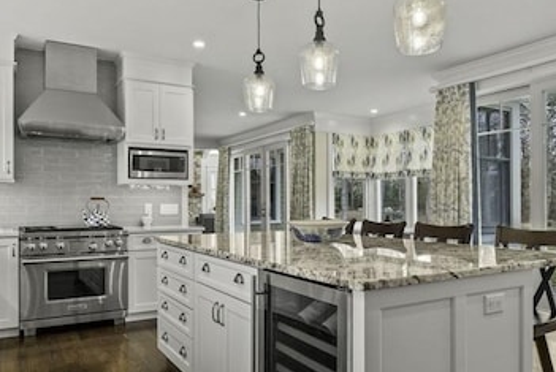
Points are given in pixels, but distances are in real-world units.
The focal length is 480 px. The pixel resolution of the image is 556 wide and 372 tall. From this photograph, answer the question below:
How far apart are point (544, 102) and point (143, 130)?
3901 millimetres

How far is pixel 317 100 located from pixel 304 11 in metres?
3.20

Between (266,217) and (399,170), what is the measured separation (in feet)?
9.27

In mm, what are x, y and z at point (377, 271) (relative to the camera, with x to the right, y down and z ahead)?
(329, 284, 1570)

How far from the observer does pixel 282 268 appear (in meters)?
1.73

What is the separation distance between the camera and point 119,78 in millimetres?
4883

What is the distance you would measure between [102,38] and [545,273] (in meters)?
3.93

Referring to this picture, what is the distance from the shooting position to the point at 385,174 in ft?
25.3

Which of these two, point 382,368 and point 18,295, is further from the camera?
point 18,295

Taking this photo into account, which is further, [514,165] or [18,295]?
[514,165]

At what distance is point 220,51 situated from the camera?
4719 millimetres

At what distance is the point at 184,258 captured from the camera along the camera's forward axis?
2.81 meters

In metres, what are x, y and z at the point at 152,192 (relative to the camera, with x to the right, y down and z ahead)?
(-1.33, 0.08, 5.11)

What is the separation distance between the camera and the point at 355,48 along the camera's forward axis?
4.69m

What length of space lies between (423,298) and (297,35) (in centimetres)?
327

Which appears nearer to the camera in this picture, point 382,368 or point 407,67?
point 382,368

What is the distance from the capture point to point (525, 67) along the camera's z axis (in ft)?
15.5

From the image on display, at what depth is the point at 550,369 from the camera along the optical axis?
2.20 metres

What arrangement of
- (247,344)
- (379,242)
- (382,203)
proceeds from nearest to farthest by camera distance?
(247,344) < (379,242) < (382,203)

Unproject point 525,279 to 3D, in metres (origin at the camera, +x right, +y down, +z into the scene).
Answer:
(0.97, 0.37, 1.86)

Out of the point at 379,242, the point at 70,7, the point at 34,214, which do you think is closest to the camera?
the point at 379,242

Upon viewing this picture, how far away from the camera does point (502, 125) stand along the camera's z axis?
517cm

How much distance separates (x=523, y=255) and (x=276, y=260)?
1.05m
